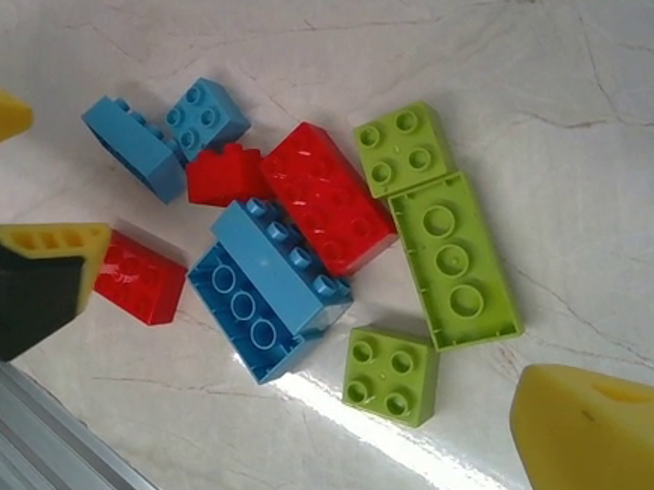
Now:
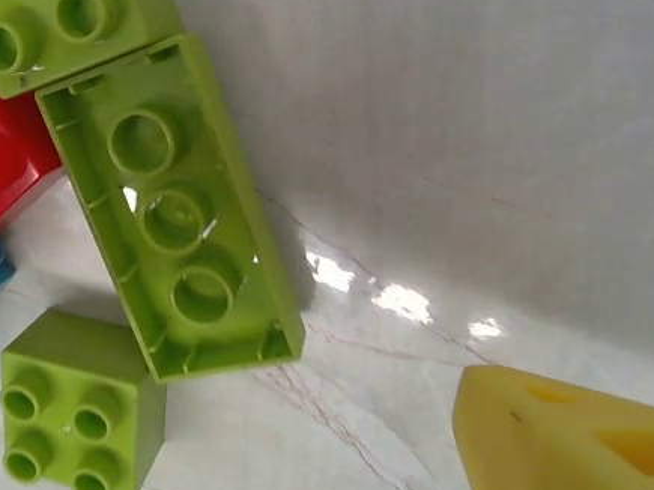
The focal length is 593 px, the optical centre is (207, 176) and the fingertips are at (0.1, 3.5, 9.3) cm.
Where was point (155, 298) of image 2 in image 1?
[438, 306]
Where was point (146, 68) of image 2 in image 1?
[443, 186]
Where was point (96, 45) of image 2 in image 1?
[423, 173]
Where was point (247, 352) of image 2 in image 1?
[490, 333]
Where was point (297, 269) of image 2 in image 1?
[520, 299]
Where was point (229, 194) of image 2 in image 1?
[481, 248]
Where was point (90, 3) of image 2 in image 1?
[423, 155]
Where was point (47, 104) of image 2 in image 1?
[393, 202]
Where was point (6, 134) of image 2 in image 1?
[372, 215]
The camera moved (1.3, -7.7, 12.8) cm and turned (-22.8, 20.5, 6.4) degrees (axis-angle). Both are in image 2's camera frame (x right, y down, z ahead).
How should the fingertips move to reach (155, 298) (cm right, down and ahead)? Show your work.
Same point in image 1: (438, 306)
Lens distortion: small
Corrected for the turn = (438, 306) rotated by (22.8, -20.5, -6.4) degrees = (212, 51)
Parallax in y = 51 - 298 = -247 px
Pixels from centre = 51 - 176 = -125 px
Depth = (focal length * move down - pixels from centre * move ahead) / parallax = (593 * (-7.7) - (-125) * 12.8) / (-247) = (-4566.1 - (-1600)) / (-247) = -2966.1 / (-247) = 12.0 cm
Right of the camera = (x - centre x) * depth / focal length = (155 - 207) * 12.0 / 593 = -1.1 cm
Down from the camera = (y - centre y) * depth / focal length = (298 - 176) * 12.0 / 593 = 2.5 cm
From the fingertips = (right, down, depth) - fingertips = (-1.1, 2.5, 12.0) - (0.1, 3.5, 9.3) = (-1.2, -1.0, 2.7) cm
Between the fingers? no
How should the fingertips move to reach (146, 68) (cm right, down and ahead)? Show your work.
Same point in image 1: (443, 186)
Lens distortion: small
Corrected for the turn = (443, 186) rotated by (22.8, -20.5, -6.4) degrees = (213, -71)
Parallax in y = -71 - 68 = -139 px
Pixels from centre = -71 - 176 = -247 px
Depth = (focal length * move down - pixels from centre * move ahead) / parallax = (593 * (-7.7) - (-247) * 12.8) / (-139) = (-4566.1 - (-3161.6)) / (-139) = -1404.5 / (-139) = 10.1 cm
Right of the camera = (x - centre x) * depth / focal length = (146 - 207) * 10.1 / 593 = -1.0 cm
Down from the camera = (y - centre y) * depth / focal length = (68 - 176) * 10.1 / 593 = -1.8 cm
From the fingertips = (right, down, depth) - fingertips = (-1.0, -1.8, 10.1) - (0.1, 3.5, 9.3) = (-1.1, -5.3, 0.8) cm
Between the fingers? no
